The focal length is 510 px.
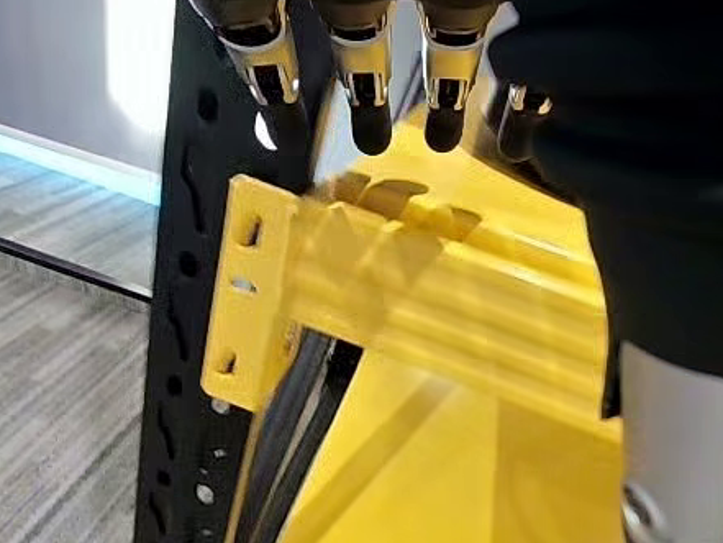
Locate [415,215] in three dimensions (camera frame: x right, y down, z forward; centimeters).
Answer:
(1.8, -1.9, 16.9)

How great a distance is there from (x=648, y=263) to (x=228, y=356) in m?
0.187

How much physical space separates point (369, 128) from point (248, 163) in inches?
1.71

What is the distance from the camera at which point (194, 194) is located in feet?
0.628

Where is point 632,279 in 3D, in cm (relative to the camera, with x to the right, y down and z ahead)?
(3.2, 0.1, 5.9)

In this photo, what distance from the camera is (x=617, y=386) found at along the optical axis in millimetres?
71

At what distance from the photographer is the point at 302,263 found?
0.179 meters

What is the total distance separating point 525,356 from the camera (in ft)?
0.520

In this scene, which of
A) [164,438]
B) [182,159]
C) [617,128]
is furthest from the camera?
[164,438]

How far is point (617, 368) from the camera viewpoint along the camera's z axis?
0.070m

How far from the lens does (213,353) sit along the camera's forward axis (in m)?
0.216

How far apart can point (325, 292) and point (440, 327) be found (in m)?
0.042

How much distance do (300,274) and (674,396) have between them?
13.5 cm

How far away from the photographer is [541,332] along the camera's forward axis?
15.4 cm

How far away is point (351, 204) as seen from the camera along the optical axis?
0.171 m

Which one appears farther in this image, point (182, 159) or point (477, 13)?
point (182, 159)

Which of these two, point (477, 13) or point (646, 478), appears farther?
point (477, 13)
